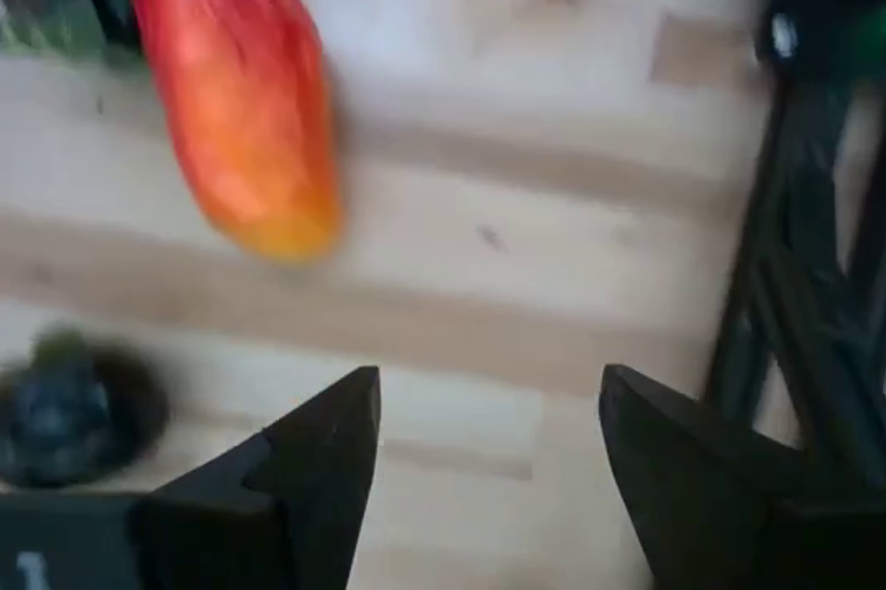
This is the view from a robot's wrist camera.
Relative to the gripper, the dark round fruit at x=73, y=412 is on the left.
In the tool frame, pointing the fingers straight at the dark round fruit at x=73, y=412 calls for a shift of 0.151 m to the left and 0.056 m down.
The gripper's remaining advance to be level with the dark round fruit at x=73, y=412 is 0.075 m.
